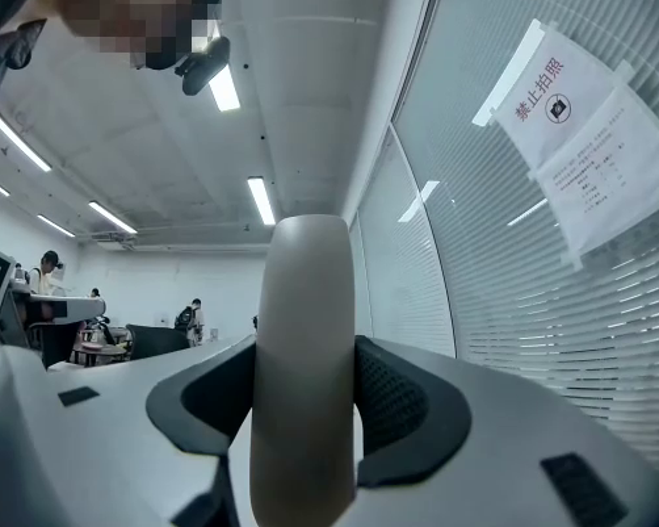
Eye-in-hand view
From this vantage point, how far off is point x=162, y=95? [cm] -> Approx. 142.6 centimeters
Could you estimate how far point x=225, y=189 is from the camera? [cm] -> Approx. 342.3 centimeters
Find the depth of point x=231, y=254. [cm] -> Approx. 434.3 centimeters
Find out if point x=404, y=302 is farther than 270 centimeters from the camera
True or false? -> False
